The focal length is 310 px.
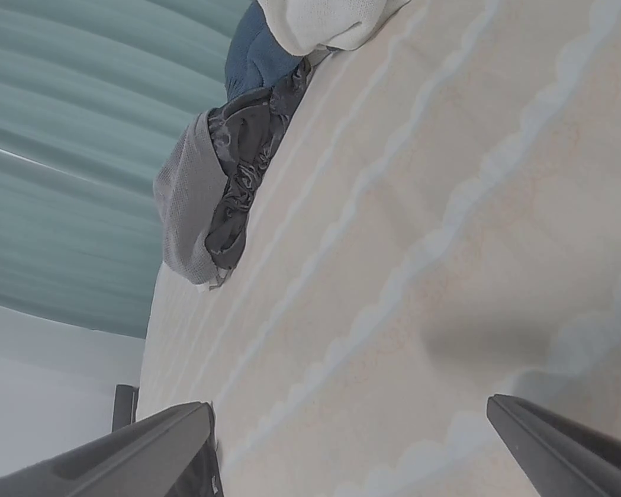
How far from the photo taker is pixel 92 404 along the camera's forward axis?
2.218m

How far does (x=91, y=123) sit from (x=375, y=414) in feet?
6.014

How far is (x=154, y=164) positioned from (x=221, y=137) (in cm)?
147.1

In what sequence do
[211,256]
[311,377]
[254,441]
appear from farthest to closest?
[211,256], [254,441], [311,377]

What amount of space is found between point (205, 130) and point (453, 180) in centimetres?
33.1

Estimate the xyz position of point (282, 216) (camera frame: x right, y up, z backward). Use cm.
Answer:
(-2.8, 3.2, -30.8)

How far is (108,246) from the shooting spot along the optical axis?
1913 millimetres

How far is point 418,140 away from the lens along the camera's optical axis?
164 millimetres

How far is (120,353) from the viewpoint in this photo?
249.6 cm

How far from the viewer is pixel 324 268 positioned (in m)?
0.216

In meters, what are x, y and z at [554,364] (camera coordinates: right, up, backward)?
(0.079, -0.038, -0.078)

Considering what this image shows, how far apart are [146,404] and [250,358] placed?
95.8 centimetres

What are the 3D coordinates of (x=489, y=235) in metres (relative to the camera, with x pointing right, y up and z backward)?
(0.073, 0.005, -0.113)

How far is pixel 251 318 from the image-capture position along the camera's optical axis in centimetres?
30.6

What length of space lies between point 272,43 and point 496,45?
26.7 centimetres

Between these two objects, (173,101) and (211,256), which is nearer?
(211,256)

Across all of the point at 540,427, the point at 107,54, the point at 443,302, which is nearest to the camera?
the point at 540,427

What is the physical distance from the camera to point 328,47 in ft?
0.981

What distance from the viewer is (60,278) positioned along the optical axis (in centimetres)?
199.4

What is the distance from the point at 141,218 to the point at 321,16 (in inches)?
75.26

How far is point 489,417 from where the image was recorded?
0.279ft

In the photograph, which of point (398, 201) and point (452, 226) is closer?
point (452, 226)

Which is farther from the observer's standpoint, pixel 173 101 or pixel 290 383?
pixel 173 101
